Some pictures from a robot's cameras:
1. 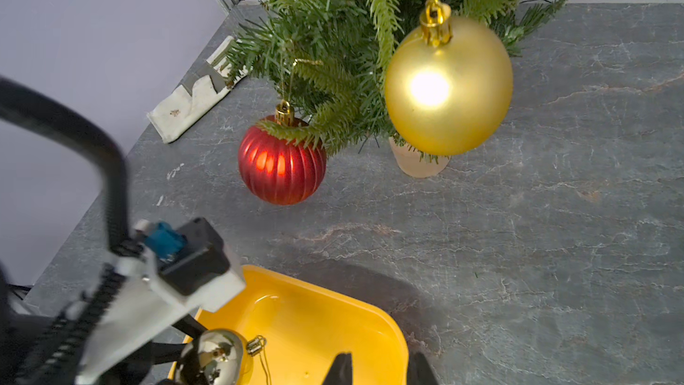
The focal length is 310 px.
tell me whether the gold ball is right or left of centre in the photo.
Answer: right
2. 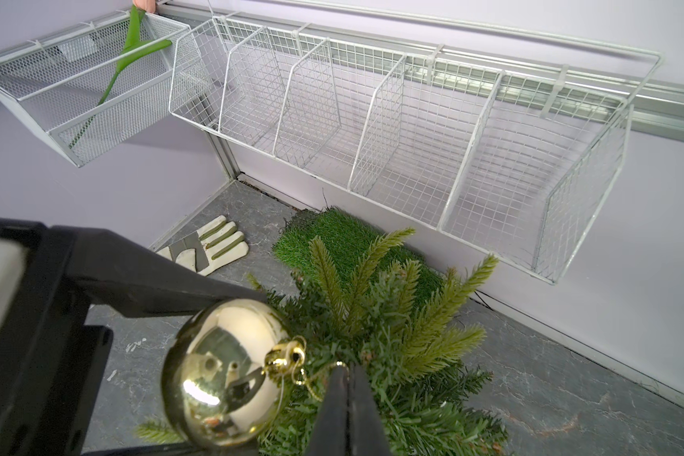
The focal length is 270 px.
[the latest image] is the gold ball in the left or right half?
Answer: left
